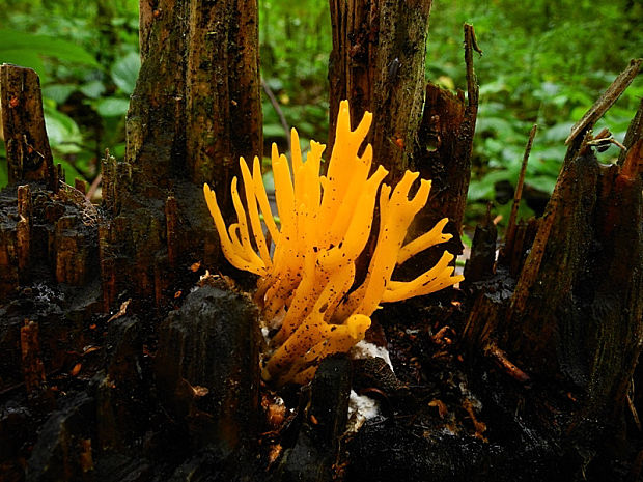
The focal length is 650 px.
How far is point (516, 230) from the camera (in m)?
0.15
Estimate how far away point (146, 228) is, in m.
0.14
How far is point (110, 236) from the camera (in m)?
0.13
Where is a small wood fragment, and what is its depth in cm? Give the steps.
Position in the image: (519, 192)
Edges: (506, 249), (534, 124)
Span in the image = sqrt((534 - 506)^2 + (249 - 124)^2) = 128 px
True span ≈ 3.0 cm
Depth = focal length * true span / span in the image = 650 * 3.0 / 128 = 15.2 cm
